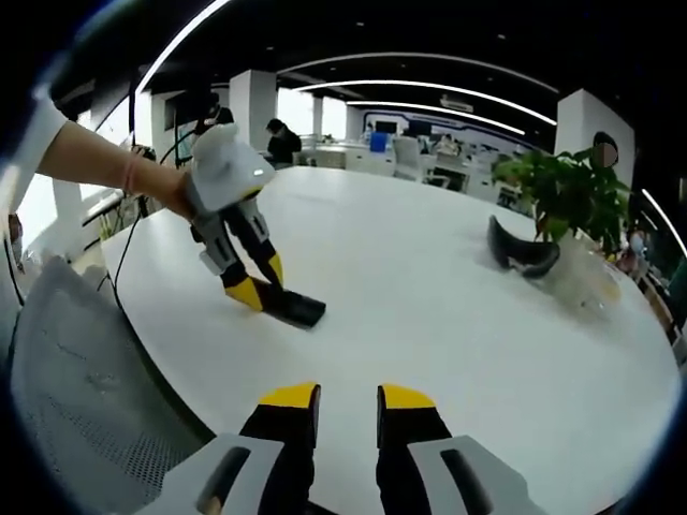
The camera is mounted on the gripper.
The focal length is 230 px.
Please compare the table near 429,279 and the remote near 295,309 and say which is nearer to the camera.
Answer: the remote
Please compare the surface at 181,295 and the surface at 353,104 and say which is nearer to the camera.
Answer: the surface at 181,295
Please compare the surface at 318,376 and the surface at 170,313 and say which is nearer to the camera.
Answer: the surface at 318,376
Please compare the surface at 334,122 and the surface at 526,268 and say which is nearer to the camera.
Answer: the surface at 526,268
